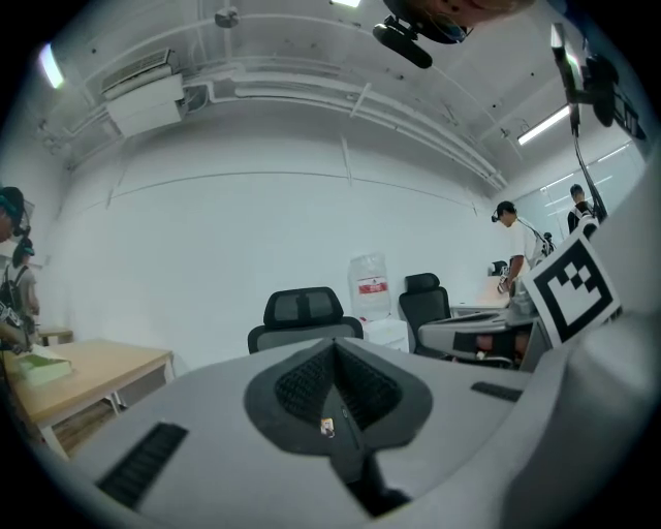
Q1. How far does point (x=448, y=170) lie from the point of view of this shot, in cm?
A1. 214 cm

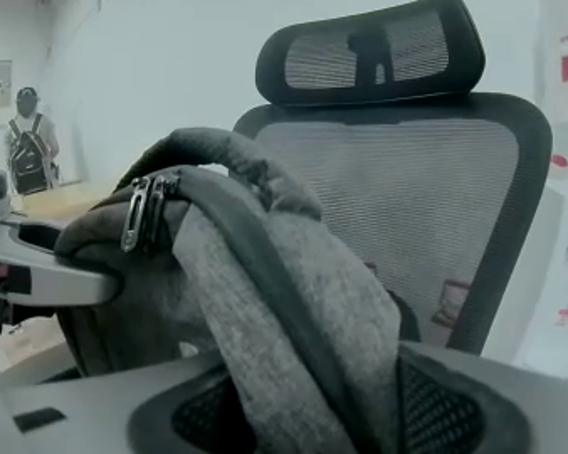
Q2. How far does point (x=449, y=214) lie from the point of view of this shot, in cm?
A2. 29 cm

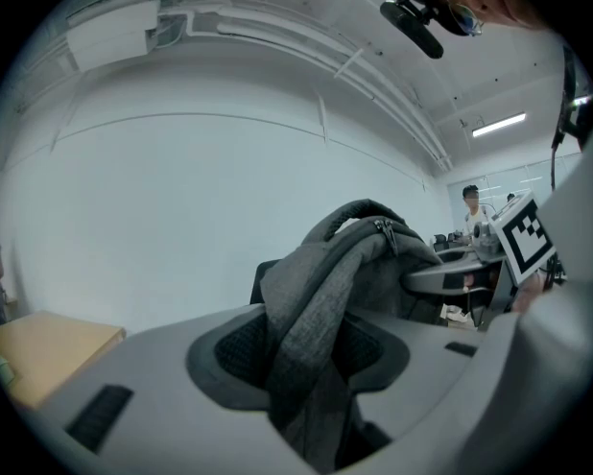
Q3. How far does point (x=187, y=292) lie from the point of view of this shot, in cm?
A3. 65 cm

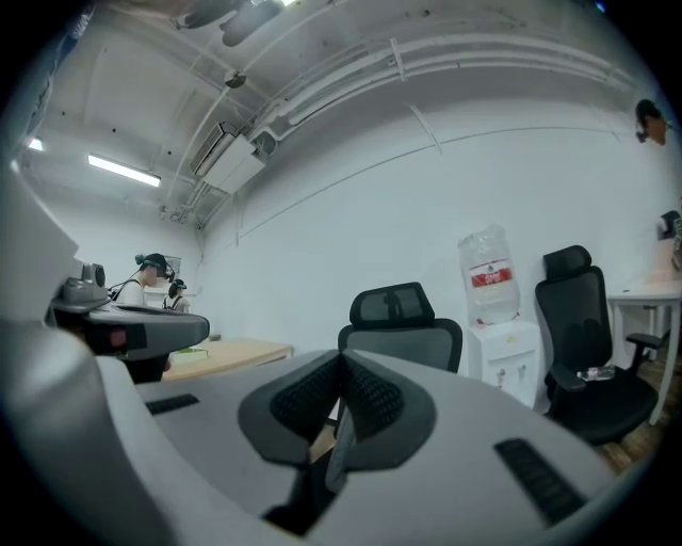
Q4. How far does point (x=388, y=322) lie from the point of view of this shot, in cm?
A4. 64 cm

